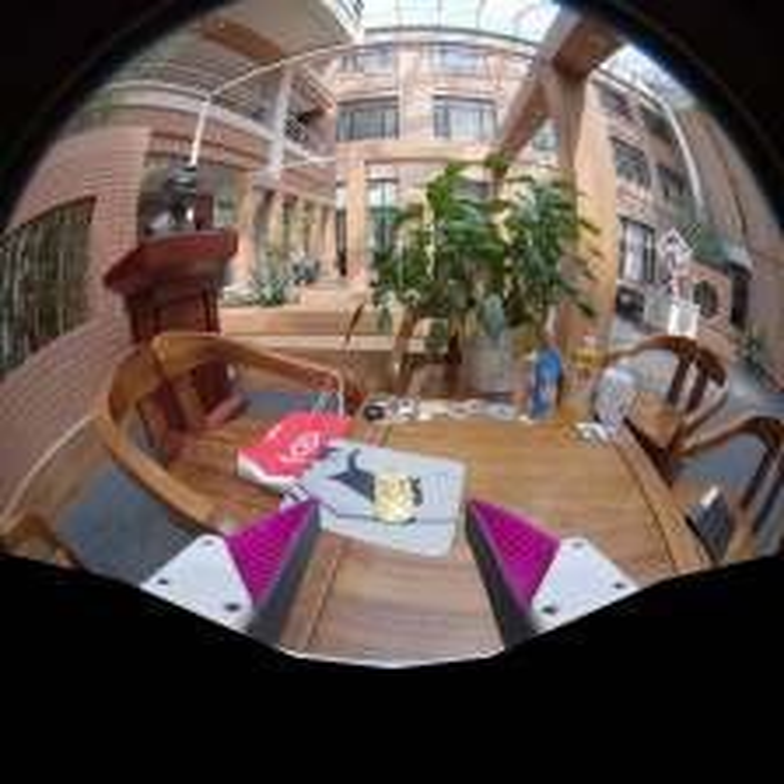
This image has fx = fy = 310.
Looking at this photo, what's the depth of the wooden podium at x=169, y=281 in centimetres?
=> 104.6 cm
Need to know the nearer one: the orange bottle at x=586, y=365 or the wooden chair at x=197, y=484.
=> The orange bottle
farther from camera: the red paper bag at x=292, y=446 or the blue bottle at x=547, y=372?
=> The red paper bag
